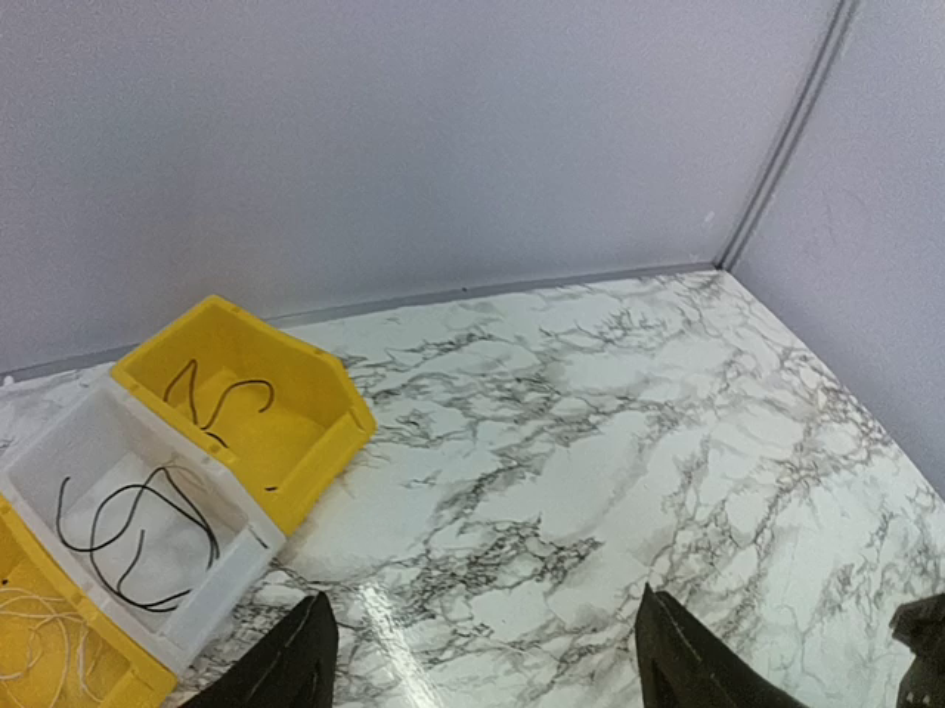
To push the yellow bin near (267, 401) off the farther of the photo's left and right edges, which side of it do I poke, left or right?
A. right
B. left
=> B
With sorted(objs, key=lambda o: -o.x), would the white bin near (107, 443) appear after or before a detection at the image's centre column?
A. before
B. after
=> B
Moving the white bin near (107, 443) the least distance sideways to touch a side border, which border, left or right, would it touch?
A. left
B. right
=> A
